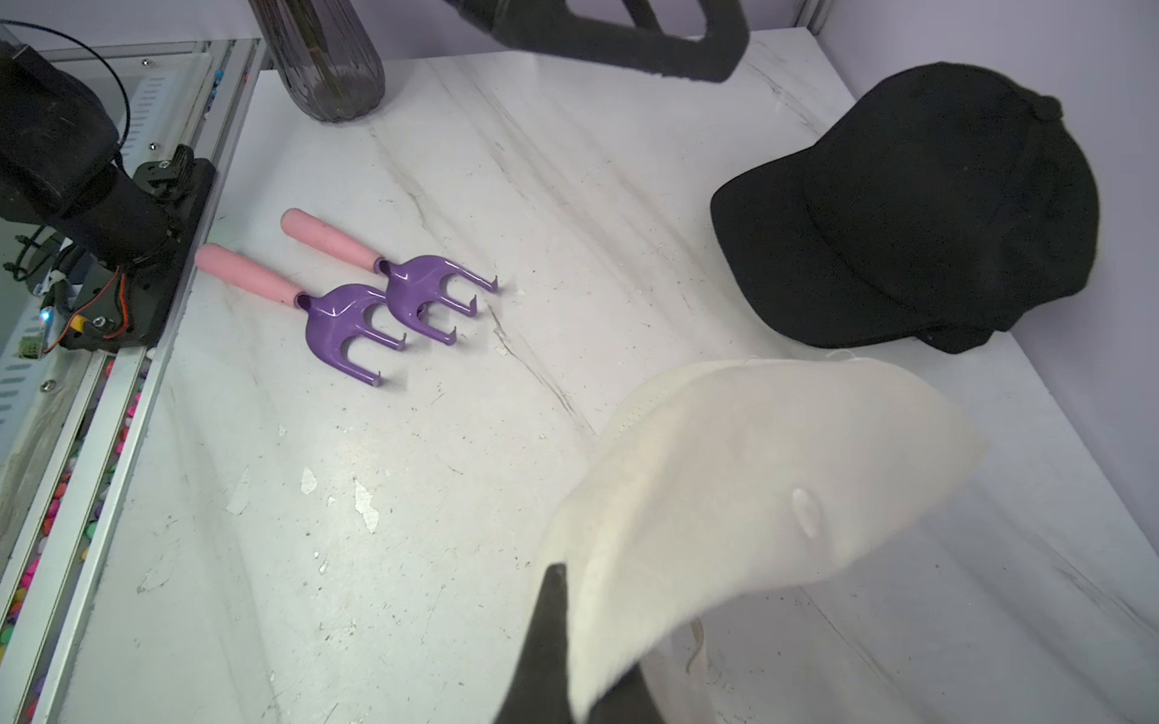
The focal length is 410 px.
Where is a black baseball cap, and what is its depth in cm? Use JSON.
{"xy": [919, 227], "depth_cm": 27.6}
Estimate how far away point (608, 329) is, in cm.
34.9
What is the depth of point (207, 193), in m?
0.410
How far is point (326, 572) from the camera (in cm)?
26.9
